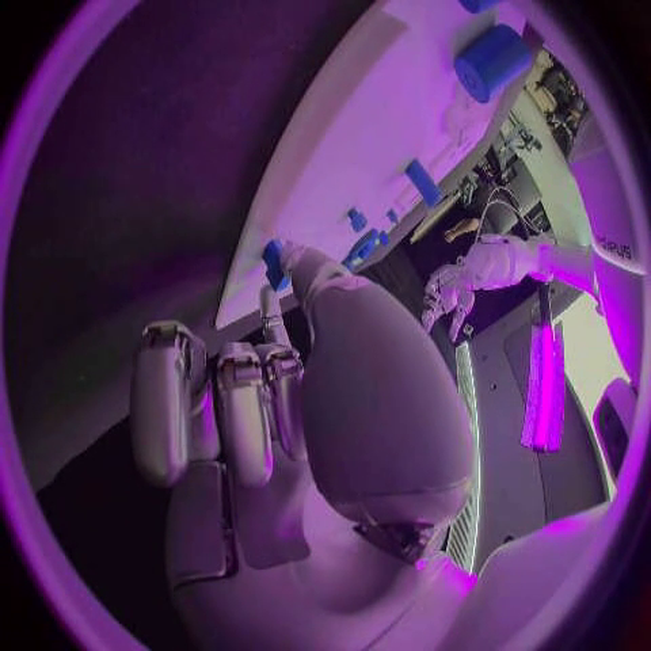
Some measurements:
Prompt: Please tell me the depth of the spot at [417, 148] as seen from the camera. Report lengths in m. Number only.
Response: 0.113

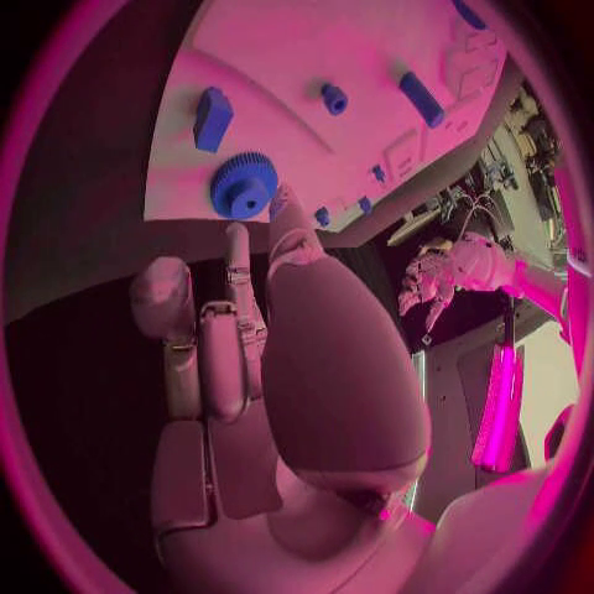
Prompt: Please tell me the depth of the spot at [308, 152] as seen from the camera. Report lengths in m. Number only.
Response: 0.135

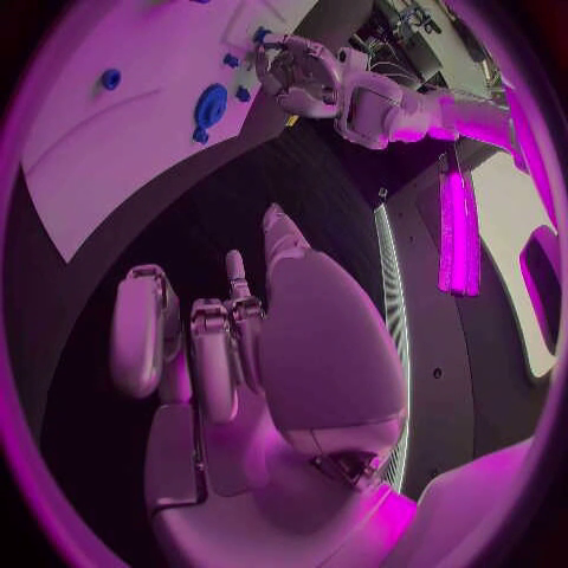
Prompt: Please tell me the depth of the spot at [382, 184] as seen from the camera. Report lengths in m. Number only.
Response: 1.995

